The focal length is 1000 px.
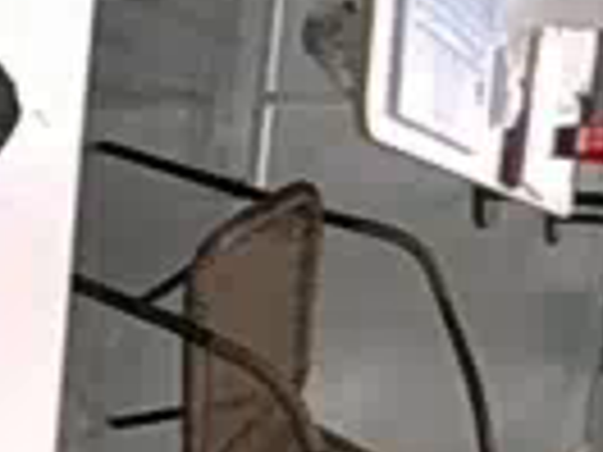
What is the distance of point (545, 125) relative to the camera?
175.9cm

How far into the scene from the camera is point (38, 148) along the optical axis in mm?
440

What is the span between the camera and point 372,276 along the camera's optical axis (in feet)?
11.624

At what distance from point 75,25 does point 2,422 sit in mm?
189

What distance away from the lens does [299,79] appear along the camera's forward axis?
2554mm

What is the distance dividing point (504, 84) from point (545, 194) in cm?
42.4

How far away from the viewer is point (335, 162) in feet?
9.740

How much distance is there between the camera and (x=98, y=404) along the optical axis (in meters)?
1.934

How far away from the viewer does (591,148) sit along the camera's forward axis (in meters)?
1.890

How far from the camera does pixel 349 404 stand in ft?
11.330

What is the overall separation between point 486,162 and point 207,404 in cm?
50.6

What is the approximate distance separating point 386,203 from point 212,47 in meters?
1.350

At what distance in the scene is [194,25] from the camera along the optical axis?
2.114 meters

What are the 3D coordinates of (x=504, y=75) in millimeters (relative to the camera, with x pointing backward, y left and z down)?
(-1440, -260, -202)

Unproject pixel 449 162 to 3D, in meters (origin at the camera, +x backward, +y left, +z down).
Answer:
(-1.273, -0.168, -0.076)

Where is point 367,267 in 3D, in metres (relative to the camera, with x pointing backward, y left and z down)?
(-3.506, -0.201, 0.141)
